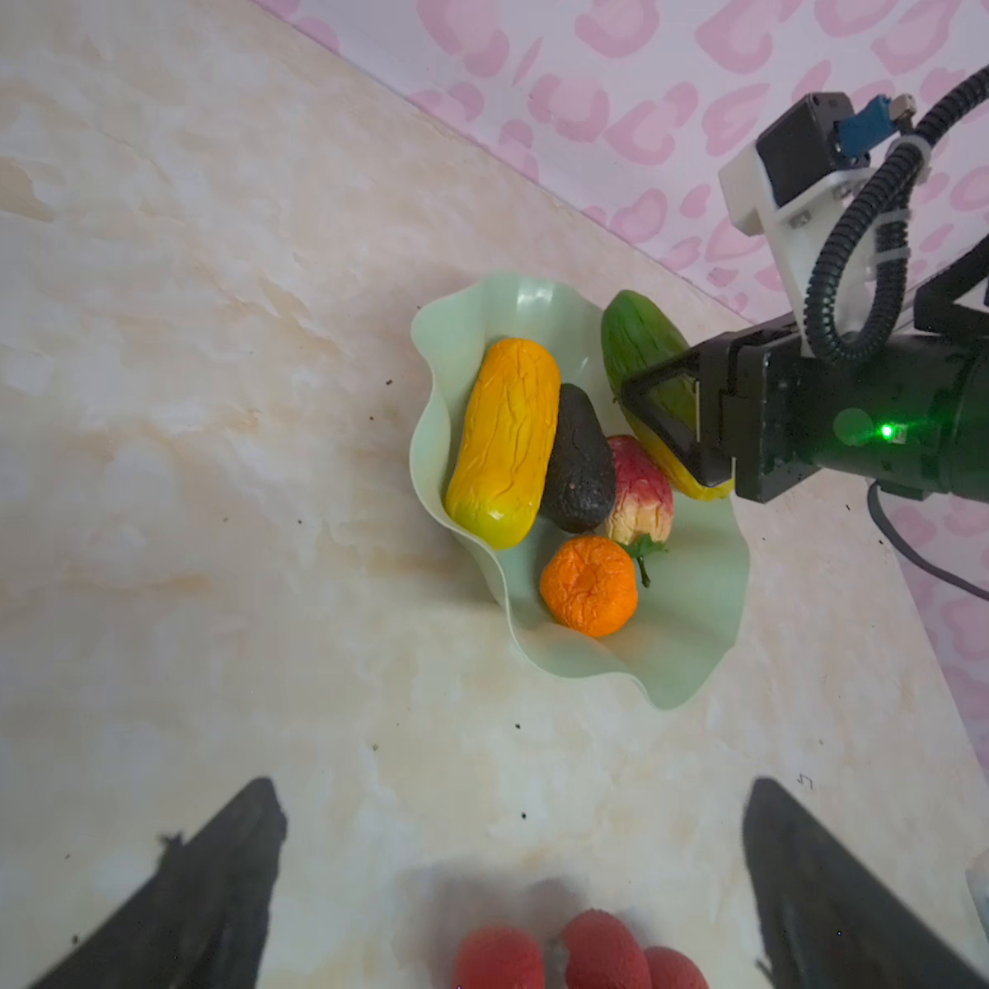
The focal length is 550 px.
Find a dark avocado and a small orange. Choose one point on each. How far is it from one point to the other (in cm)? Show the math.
Dark avocado: at (580, 475), depth ≈ 29.2 cm
Small orange: at (586, 582), depth ≈ 28.4 cm
Difference in the image plane ≈ 5.1 cm
Depth difference = 29.2 − 28.4 = 0.8 cm
Total distance = √(difference in the image plane² + depth difference²) = √(5.1² + 0.8²) = 5.2 cm
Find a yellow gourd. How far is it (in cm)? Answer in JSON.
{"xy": [508, 424], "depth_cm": 28.1}
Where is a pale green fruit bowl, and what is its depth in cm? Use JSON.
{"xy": [668, 650], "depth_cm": 27.8}
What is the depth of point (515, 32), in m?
0.432
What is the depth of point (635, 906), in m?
0.267
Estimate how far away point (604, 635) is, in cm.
28.9
